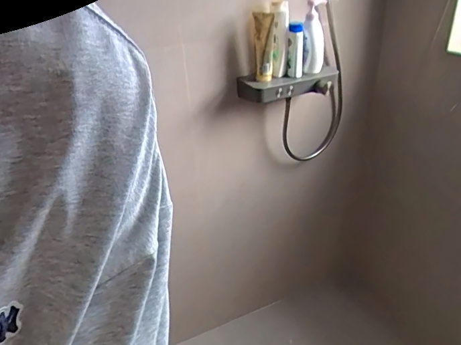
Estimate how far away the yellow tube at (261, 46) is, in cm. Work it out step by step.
Edge pixels: (263, 12), (263, 81)
True span ≈ 20.6 cm
Span in the image = 81 − 12 = 69 px
Focal length ≈ 390 px
Distance from the camera = focal length × true span ÷ span in the image = 390 × 20.6 ÷ 69 = 116.4 cm
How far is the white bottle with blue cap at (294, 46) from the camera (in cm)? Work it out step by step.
Edge pixels: (296, 21), (293, 77)
True span ≈ 17.2 cm
Span in the image = √((296 − 293)² + (77 − 21)²) = 56 px
Distance from the camera = focal length × true span ÷ span in the image = 390 × 17.2 ÷ 56 = 119.8 cm
